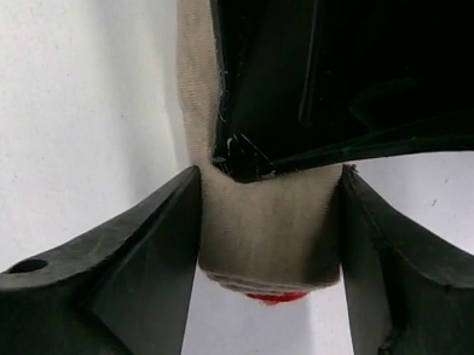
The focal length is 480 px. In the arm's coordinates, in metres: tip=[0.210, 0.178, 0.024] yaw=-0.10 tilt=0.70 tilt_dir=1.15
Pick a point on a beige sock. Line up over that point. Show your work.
Beige sock: pixel (269, 231)
Where the gripper would land: (268, 175)
Error right in the image ≈ -0.005 m
Error up in the image ≈ -0.008 m
Image right, in the arm's axes = (cos(yaw), sin(yaw)) = (cos(-0.10), sin(-0.10)) = (0.995, -0.100)
Image up, in the arm's axes = (-sin(yaw), cos(yaw)) = (0.100, 0.995)
Move = error right × image right + error up × image up = -0.005 × (0.995, -0.100) + (-0.008) × (0.100, 0.995) = (-0.006, -0.007) m
New position = tip + move = (0.210, 0.178) + (-0.006, -0.007) = (0.204, 0.171) m
Distance to move = √((-0.006)² + (-0.007)²) = 0.009 m
Lined up before the move (within 0.02 m)? 0.009 < 0.02, so yes
